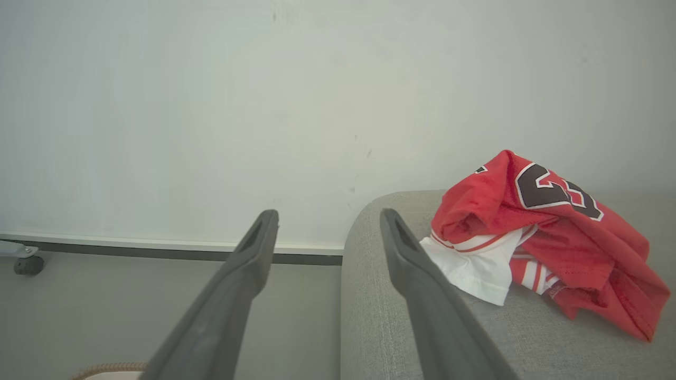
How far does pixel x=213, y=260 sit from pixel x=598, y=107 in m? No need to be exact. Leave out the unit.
0.96
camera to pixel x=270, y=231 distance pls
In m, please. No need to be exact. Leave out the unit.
0.10
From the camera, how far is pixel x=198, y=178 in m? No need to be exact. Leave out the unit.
0.60
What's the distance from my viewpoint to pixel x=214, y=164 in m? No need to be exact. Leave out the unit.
0.58
